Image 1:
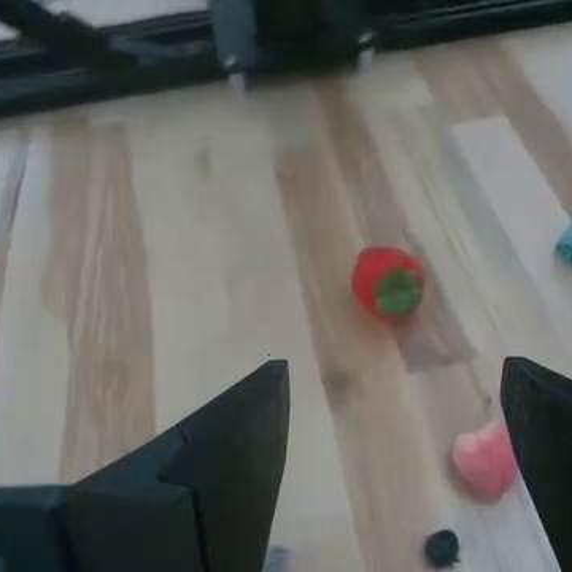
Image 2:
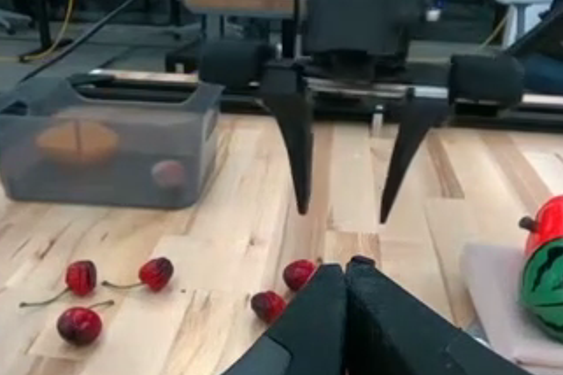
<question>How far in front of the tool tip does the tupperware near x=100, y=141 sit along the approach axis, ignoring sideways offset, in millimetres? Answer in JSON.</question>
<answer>{"answer_mm": 362}</answer>
